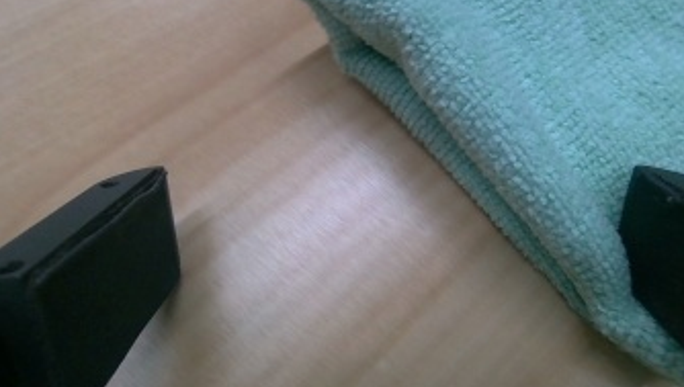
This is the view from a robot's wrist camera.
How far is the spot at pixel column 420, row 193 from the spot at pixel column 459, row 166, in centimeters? ~1.1 centimeters
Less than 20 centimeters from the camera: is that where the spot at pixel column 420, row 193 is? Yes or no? yes
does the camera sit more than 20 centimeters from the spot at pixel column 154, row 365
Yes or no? no
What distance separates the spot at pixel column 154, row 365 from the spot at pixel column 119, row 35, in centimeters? ~8.6 centimeters
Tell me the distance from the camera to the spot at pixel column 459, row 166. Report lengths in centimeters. ~10.2 centimeters
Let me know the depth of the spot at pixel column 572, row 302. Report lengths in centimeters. ~9.1 centimeters
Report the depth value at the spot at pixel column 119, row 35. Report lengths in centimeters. ~12.1 centimeters
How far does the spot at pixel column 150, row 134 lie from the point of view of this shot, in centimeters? ~11.0 centimeters
